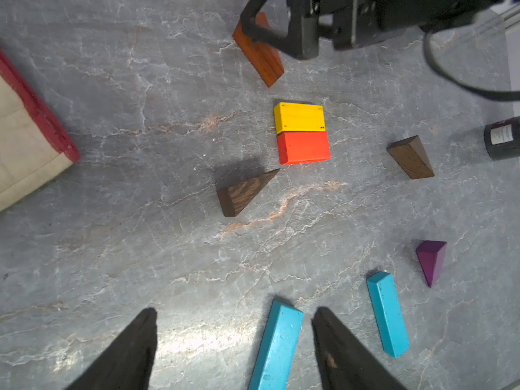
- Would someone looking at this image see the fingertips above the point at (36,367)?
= Yep.
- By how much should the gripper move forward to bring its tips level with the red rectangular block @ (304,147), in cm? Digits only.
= 17.5
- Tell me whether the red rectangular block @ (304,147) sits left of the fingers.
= Nope.
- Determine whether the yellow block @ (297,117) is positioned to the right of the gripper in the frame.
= Yep.
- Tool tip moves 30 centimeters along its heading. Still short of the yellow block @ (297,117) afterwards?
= Nope.
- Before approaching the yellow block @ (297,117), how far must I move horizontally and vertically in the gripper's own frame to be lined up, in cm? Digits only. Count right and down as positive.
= [7.3, -4.9]
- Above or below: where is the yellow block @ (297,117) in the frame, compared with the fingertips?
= Above.
